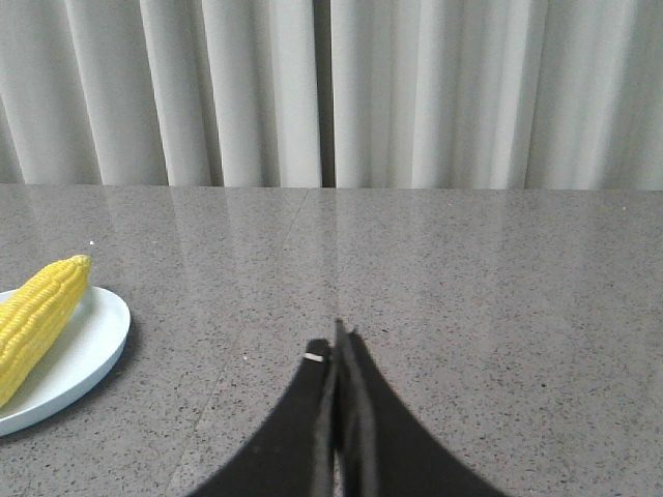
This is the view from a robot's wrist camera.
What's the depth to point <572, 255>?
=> 54.6 centimetres.
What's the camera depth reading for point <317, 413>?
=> That's 8.1 centimetres.
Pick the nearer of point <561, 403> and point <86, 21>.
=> Point <561, 403> is the nearer one.
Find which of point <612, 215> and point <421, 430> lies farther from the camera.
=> Point <612, 215> is farther.
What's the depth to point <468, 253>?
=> Looks like 55.7 centimetres.
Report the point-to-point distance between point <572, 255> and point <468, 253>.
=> It comes to 10.7 centimetres.
